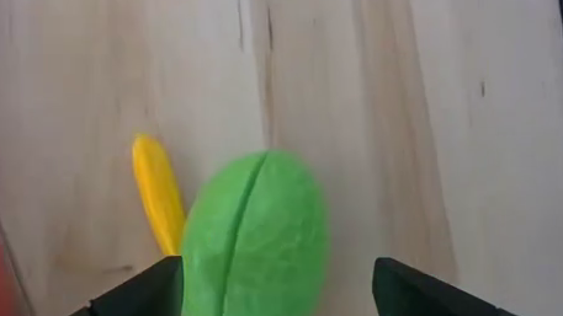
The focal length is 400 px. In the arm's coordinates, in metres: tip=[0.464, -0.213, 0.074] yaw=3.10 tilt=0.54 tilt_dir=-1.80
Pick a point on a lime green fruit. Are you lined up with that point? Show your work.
Lime green fruit: at (255, 252)
Where the gripper would land: (274, 273)
Offset right in the picture ≈ -0.006 m
Offset up in the picture ≈ 0.007 m
Picture right, in the arm's axes = (cos(yaw), sin(yaw)) = (cos(3.10), sin(3.10)) = (-0.999, 0.042)
Picture up, in the arm's axes = (-sin(yaw), cos(yaw)) = (-0.042, -0.999)
Move = offset right × picture right + offset up × picture up = -0.006 × (-0.999, 0.042) + 0.007 × (-0.042, -0.999) = (0.006, -0.007) m
Target = tip + move = (0.464, -0.213) + (0.006, -0.007) = (0.470, -0.220) m
Length of the move = √(0.006² + (-0.007)²) = 0.009 m
Lined up (within 0.02 m)? 0.009 < 0.02, so yes
